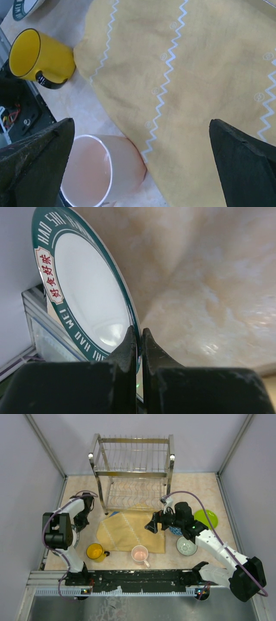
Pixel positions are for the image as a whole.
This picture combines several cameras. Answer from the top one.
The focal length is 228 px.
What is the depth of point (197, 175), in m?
0.29
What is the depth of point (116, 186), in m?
0.26
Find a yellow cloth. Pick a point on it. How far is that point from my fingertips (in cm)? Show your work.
Where the fingertips would meet: pixel (142, 121), depth: about 14.9 cm
Yellow cloth: pixel (193, 65), depth: about 30.8 cm
Forward = object depth - fingertip depth = 30.8 - 14.9 = 15.9 cm
Right of the fingertips: about 6.6 cm
Down from the fingertips: about -5.4 cm
Distance = sqrt(forward^2 + right^2 + down^2) = sqrt(15.9^2 + 6.6^2 + (-5.4)^2) = 18.0 cm
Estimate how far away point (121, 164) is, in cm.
26.8
